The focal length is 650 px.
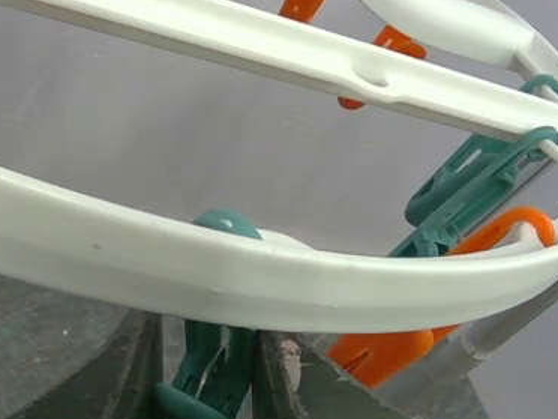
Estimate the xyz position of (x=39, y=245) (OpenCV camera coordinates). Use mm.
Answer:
(-33, 5, 86)

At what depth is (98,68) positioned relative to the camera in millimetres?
573

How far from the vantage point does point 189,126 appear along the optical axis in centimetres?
66.2

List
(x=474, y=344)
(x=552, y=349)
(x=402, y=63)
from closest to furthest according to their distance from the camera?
(x=402, y=63)
(x=474, y=344)
(x=552, y=349)

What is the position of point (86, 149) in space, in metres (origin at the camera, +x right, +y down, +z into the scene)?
(-0.194, -0.060, 0.635)

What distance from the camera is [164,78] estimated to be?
60.7cm

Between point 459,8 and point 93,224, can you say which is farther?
point 459,8

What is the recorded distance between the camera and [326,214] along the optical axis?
85.2 cm

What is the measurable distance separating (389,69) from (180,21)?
60 millimetres

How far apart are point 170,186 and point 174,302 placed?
2.068 feet

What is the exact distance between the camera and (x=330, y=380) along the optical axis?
93 millimetres

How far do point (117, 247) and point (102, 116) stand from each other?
55.4cm

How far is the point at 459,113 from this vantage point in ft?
0.626

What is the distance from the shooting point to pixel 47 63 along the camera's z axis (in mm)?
551

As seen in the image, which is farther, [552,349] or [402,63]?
[552,349]

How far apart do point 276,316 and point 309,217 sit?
0.743 metres

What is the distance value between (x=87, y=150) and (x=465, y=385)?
568mm

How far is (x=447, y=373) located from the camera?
1.575 ft

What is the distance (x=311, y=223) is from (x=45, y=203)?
0.775m

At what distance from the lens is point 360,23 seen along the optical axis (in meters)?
0.634

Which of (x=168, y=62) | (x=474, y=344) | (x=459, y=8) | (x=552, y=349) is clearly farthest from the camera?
(x=552, y=349)

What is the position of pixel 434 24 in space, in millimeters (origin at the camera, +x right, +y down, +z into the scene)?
(57, -68, 249)
